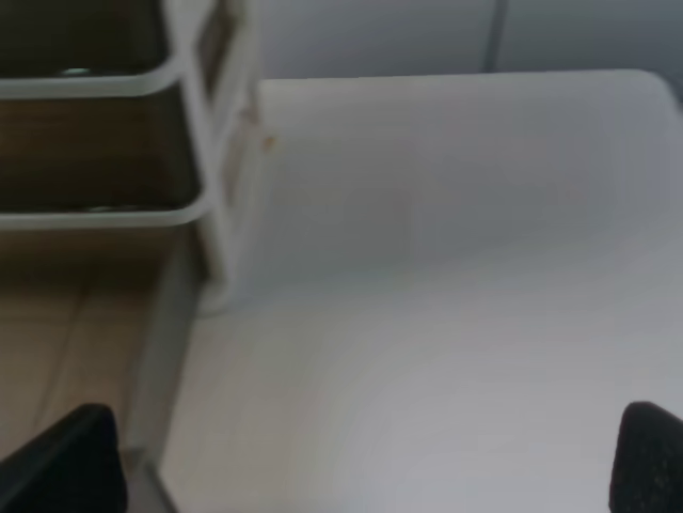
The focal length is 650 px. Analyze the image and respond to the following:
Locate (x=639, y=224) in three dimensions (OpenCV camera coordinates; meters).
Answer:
(0.230, -0.026, 0.511)

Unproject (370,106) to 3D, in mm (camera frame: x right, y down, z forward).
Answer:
(25, -142, 610)

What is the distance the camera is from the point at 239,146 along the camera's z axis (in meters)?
0.511

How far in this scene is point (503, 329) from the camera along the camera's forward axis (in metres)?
0.450

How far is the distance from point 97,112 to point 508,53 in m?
0.495

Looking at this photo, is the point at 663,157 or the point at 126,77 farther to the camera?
the point at 663,157

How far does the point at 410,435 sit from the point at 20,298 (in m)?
0.287

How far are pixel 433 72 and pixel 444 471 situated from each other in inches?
18.65

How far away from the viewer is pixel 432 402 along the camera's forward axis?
41.6cm

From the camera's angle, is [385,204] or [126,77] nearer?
[126,77]

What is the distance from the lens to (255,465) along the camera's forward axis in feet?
1.282

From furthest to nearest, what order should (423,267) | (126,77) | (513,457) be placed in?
1. (423,267)
2. (513,457)
3. (126,77)

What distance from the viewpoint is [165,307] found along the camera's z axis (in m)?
0.372

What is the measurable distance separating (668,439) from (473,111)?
0.531 meters

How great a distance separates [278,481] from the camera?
15.12 inches

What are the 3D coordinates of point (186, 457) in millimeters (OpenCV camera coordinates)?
(-95, 120, 394)

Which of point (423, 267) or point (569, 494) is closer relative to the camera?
point (569, 494)

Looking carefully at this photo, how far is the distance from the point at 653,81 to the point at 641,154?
0.365 ft

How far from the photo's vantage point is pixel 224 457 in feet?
1.293

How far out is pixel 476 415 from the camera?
1.345 feet

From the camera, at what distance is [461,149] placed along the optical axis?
0.571 metres

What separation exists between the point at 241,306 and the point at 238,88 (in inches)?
6.63

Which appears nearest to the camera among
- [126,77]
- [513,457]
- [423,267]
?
[126,77]
